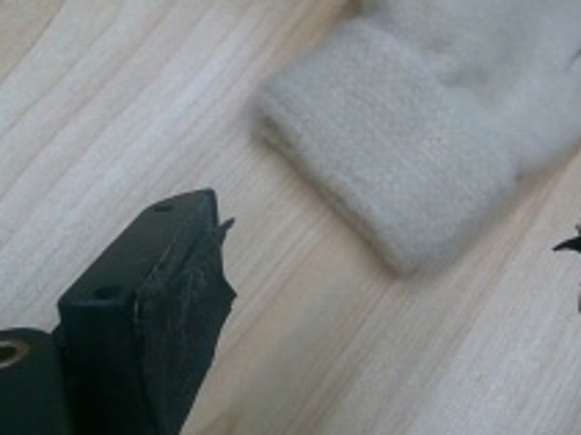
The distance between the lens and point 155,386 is 7.9 cm.
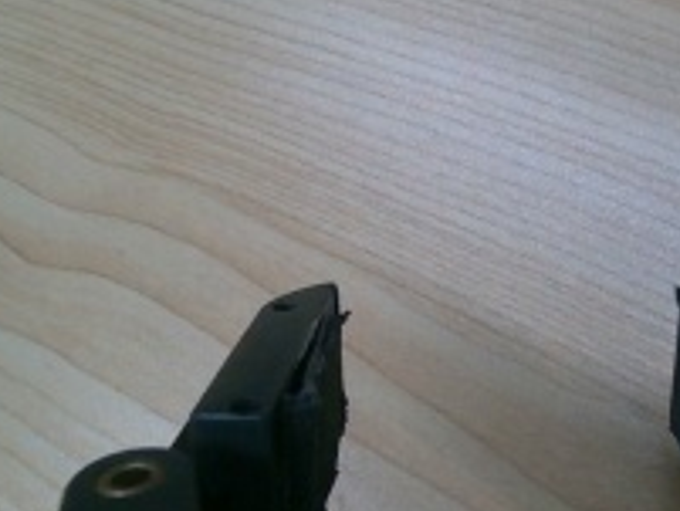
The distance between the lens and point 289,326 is 8.9 cm.
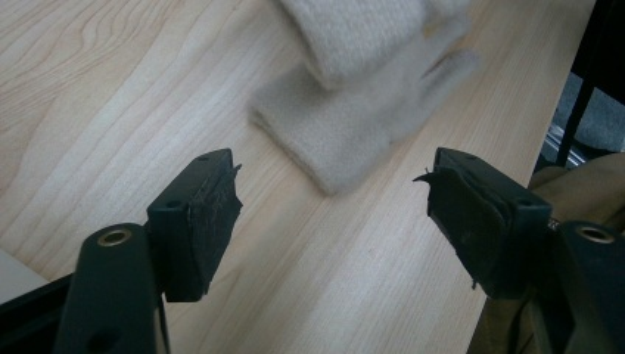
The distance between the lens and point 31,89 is 16.9 cm.
